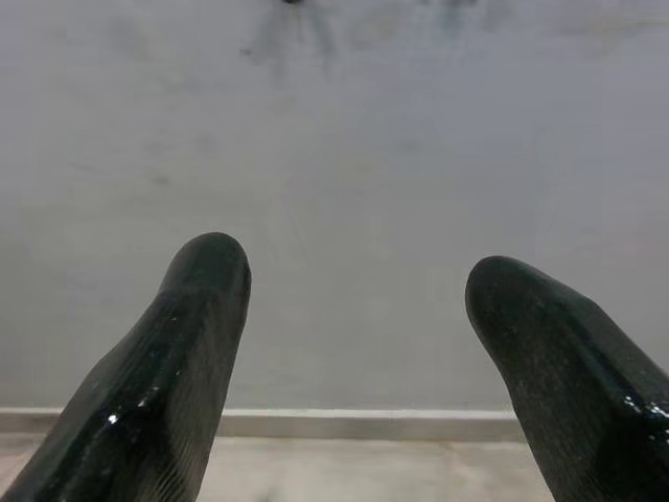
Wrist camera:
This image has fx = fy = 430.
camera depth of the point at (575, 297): 8 centimeters
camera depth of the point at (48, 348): 86 centimeters
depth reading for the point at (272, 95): 59 centimeters
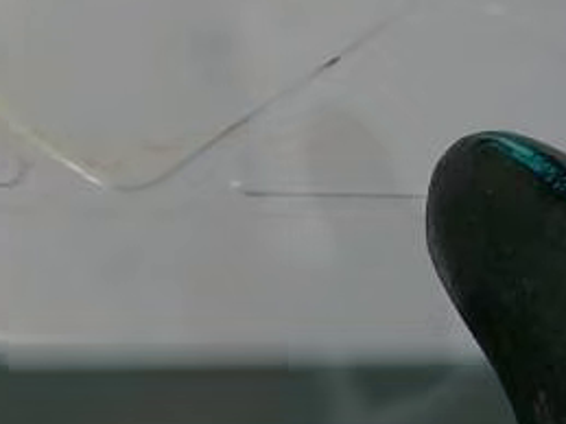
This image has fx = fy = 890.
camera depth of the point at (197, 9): 18 centimeters
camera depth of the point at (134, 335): 13 centimeters
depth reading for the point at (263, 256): 15 centimeters
